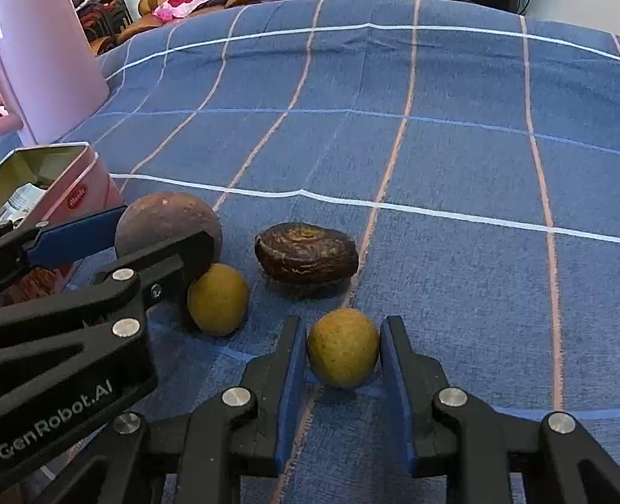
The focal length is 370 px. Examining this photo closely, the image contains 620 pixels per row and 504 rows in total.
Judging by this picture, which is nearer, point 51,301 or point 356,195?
point 51,301

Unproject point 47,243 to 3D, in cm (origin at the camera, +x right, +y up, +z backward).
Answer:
(-11.0, 0.2, -12.5)

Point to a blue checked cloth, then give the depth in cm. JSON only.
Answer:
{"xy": [455, 156], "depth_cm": 19.7}

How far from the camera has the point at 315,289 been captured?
0.155m

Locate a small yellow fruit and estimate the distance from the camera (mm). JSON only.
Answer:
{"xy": [343, 347], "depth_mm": 115}

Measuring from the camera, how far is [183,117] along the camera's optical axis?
0.947 ft

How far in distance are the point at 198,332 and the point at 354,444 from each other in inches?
3.12

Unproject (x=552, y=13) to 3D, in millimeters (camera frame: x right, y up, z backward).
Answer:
(910, 905, -941)

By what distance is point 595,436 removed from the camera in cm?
8.7

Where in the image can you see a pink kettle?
[38,61]

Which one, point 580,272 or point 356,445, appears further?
point 580,272

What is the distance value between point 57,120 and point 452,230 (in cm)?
42.7

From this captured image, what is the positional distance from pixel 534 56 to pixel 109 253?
1.047 ft

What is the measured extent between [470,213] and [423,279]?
0.047m

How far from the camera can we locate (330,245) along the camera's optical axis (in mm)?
140

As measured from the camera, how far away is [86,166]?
18.8cm

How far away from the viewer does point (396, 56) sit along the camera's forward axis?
247mm

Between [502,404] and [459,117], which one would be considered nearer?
[502,404]

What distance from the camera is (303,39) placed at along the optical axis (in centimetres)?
27.4

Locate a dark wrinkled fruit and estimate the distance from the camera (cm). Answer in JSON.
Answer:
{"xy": [307, 252], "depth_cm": 13.8}

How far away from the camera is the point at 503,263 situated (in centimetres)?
14.6
